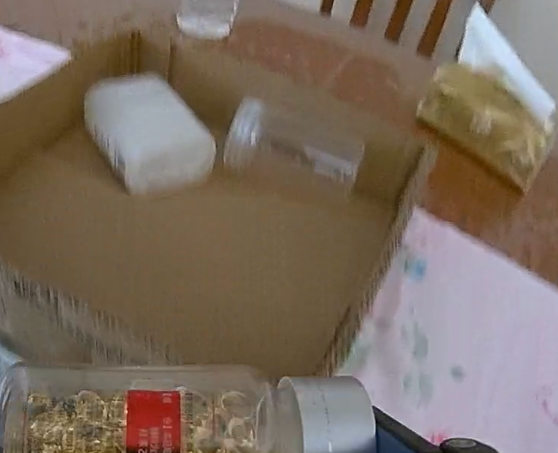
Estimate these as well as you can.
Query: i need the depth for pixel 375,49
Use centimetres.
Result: Roughly 64.6 cm from the viewpoint.
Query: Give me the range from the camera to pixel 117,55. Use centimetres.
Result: Pixel 117,55 sits about 40.8 cm away.
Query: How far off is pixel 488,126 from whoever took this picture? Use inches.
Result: It's about 19.7 in away.
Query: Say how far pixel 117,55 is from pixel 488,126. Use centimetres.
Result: Roughly 33.8 cm.
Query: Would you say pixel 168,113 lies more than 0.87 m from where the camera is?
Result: no
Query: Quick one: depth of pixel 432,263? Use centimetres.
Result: 40.5 cm, roughly.
